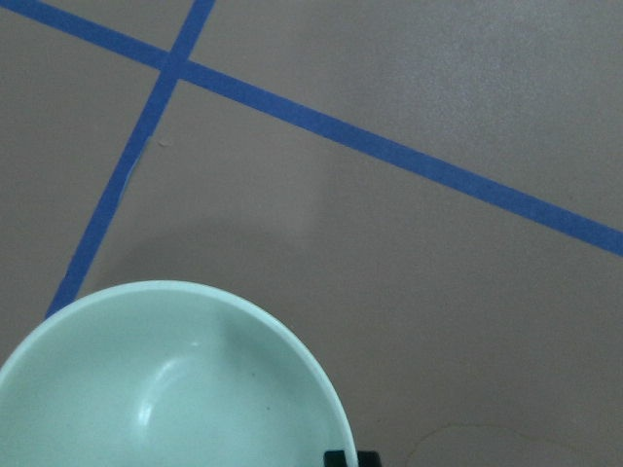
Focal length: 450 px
Please report how much more distance separates the camera from the surface at x=159, y=173 than from the surface at x=255, y=336.
Approx. 3.4 cm
Not the pixel distance, the real one: how far is the surface at x=255, y=336 from the surface at x=159, y=173?
Approx. 9.2 cm
Give me the depth of the surface at x=421, y=306.
Approx. 20.0 cm
So how far is the surface at x=148, y=206 from the surface at x=589, y=364?
Approx. 21.0 cm
